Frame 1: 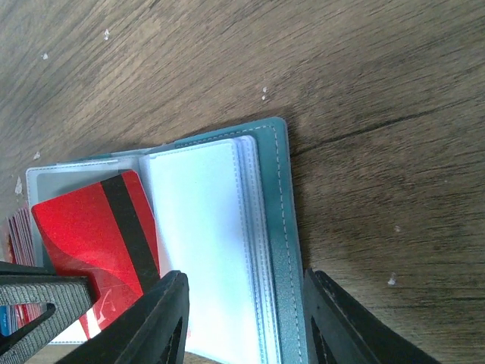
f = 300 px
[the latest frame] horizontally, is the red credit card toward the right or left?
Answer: left
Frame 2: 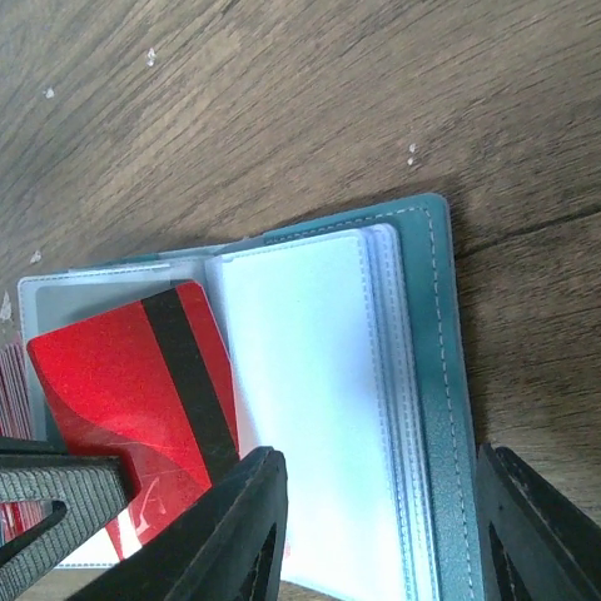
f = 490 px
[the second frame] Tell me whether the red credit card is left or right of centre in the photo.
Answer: left
